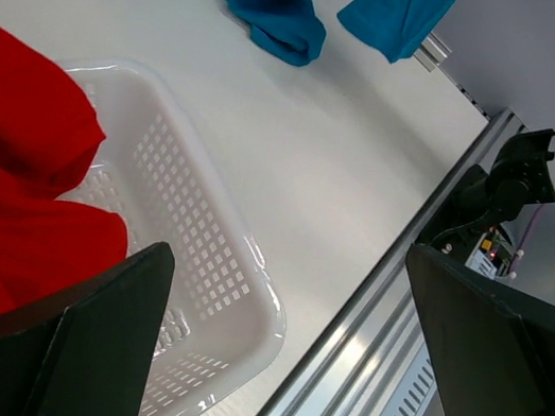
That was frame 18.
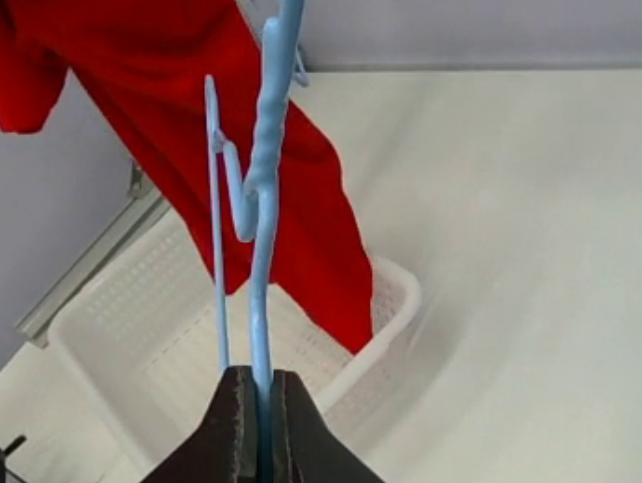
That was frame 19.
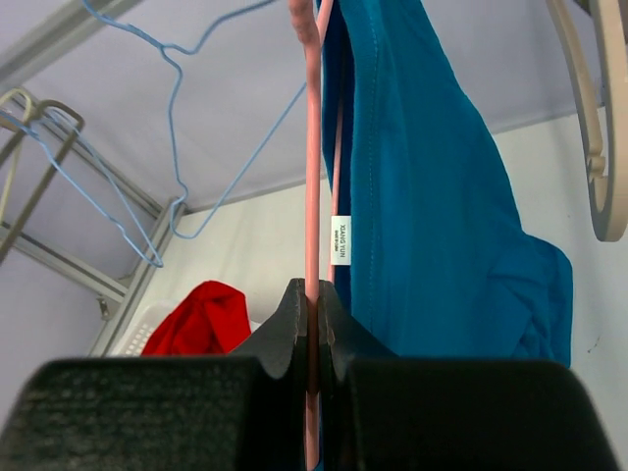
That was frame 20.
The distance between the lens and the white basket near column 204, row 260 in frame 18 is 342mm.
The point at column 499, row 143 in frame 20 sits 684mm from the camera.
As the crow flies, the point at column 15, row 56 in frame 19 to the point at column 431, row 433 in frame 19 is 427mm.
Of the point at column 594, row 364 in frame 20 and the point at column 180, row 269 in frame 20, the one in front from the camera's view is the point at column 594, row 364 in frame 20.
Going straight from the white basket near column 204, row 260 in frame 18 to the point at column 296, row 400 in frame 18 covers 162mm.
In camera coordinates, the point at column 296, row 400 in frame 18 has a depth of 384mm.
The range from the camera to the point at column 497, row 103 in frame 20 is 681mm.
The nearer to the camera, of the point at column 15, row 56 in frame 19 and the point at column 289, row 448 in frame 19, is the point at column 289, row 448 in frame 19.
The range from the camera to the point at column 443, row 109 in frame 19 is 921mm.
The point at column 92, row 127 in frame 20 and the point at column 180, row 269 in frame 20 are 381mm apart.
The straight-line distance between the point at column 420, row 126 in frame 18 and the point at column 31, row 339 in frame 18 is 632mm.
